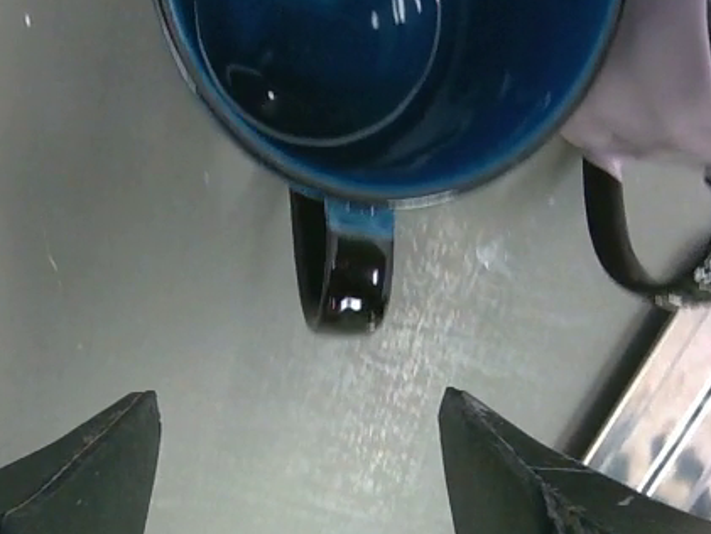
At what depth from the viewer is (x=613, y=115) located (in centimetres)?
18.1

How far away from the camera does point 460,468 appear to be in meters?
0.128

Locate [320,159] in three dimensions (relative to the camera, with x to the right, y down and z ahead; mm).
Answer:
(-11, -30, 193)

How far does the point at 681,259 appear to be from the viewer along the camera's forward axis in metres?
0.248

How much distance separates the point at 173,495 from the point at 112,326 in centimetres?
6.5

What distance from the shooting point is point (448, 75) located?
194 mm

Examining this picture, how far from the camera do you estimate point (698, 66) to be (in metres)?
0.143

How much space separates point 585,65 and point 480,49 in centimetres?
4.8

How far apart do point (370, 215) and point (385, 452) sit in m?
0.127

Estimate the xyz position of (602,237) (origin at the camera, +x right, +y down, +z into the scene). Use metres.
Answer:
(0.070, -0.008, 0.198)

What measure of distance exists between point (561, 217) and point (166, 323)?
0.137 metres

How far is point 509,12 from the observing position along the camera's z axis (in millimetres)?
168

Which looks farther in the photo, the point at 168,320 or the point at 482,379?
the point at 482,379

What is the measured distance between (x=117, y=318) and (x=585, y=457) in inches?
7.08

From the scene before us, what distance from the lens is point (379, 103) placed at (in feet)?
0.665

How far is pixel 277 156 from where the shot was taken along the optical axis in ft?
0.409

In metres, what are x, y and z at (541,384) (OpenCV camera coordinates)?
(0.068, 0.043, 0.246)

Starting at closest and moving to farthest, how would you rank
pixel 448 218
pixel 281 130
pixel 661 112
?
1. pixel 661 112
2. pixel 281 130
3. pixel 448 218

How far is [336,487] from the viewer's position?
0.235 meters

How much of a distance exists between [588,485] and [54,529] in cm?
7.3

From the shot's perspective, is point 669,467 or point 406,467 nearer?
point 406,467

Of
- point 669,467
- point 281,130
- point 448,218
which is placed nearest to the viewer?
point 281,130

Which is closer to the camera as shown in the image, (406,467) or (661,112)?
(661,112)
